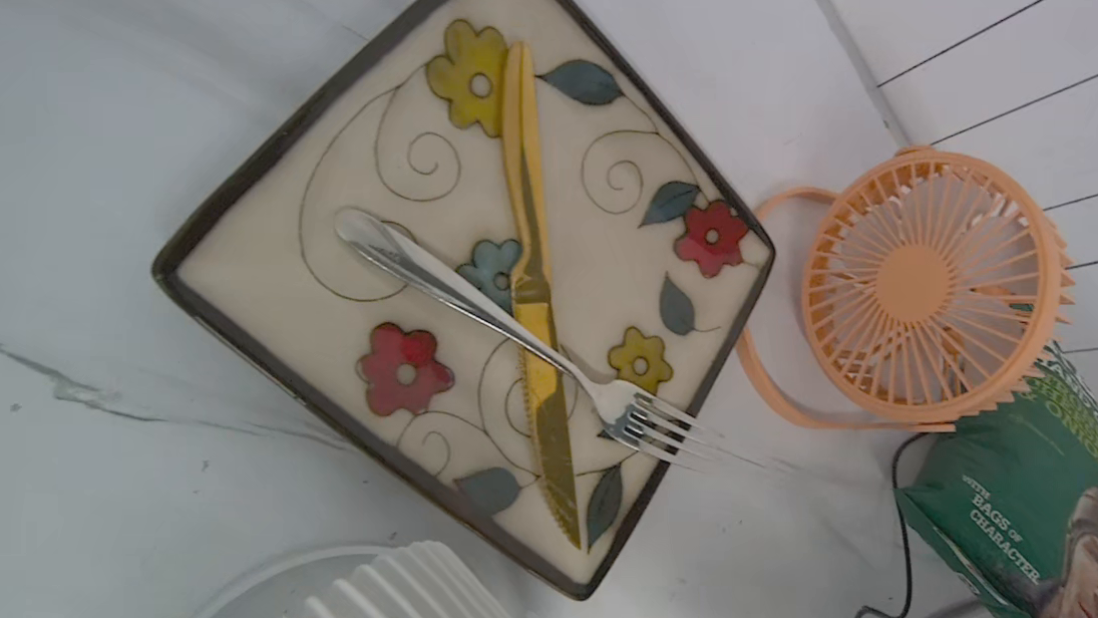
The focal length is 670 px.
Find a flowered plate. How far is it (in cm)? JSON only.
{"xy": [660, 248], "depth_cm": 36.8}
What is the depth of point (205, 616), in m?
0.234
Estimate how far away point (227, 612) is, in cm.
24.4
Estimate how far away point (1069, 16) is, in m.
0.413
